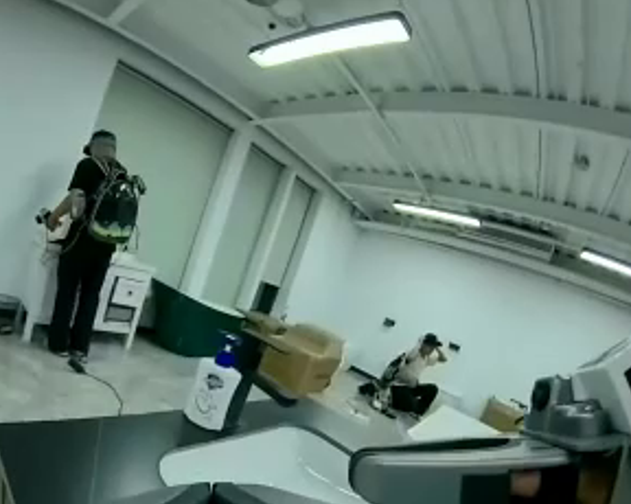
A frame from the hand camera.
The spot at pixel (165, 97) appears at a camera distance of 3.277 metres.
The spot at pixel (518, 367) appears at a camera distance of 4.717 metres.
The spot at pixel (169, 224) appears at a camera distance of 3.570 metres.
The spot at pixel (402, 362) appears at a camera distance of 4.537 metres.
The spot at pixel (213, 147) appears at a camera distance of 3.909 metres.
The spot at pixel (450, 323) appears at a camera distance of 5.284 metres.
